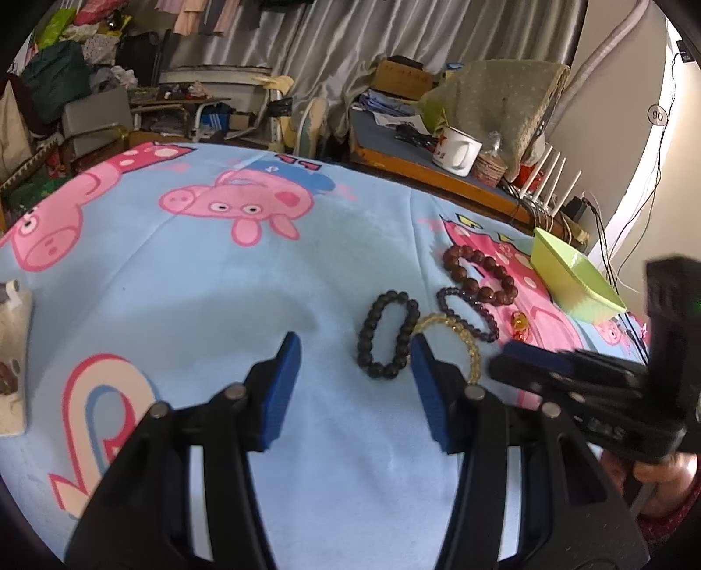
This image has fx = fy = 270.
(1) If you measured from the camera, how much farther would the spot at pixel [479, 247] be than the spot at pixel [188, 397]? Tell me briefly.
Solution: By about 9.2 inches.
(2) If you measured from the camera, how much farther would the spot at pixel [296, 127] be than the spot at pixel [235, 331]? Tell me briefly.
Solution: By about 31.2 inches.
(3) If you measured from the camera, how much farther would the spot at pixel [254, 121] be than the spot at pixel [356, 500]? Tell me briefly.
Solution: By about 54.3 inches.
